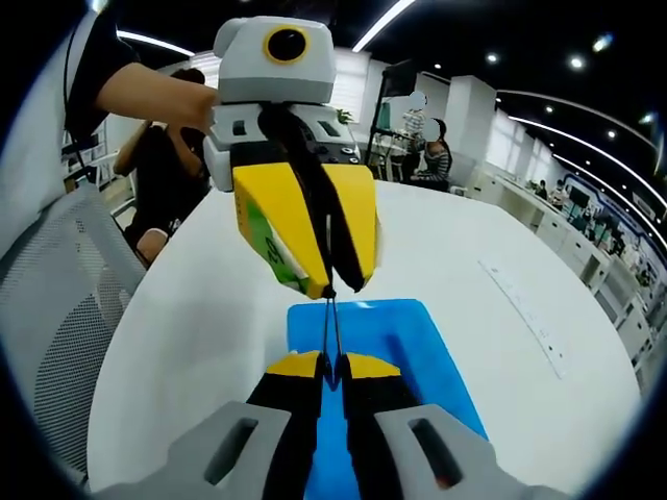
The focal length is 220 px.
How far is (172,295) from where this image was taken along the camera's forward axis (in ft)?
0.68

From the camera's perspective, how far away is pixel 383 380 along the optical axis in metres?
0.08

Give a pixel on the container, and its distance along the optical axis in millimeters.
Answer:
[412,333], 188 millimeters

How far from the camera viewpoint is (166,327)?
171 mm

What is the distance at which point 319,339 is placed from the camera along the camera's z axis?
7.26 inches

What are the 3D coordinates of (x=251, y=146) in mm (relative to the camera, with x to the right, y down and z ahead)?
(-34, -44, 77)

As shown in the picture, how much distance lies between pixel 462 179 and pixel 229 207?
2297mm

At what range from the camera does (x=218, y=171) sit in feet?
0.26

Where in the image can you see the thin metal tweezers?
(330, 326)

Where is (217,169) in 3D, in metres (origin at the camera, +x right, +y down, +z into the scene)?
(-0.049, -0.035, 0.077)

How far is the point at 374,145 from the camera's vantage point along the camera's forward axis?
1.92m

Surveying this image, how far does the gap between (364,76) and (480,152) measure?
2.68m

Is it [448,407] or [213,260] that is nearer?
[448,407]

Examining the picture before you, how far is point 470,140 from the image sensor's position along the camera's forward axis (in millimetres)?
3068

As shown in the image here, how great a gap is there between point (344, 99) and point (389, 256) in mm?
4258

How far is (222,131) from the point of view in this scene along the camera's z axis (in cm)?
8.1

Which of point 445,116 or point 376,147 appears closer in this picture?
point 376,147

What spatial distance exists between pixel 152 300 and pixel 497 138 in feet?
18.61

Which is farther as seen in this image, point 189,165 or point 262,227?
point 189,165
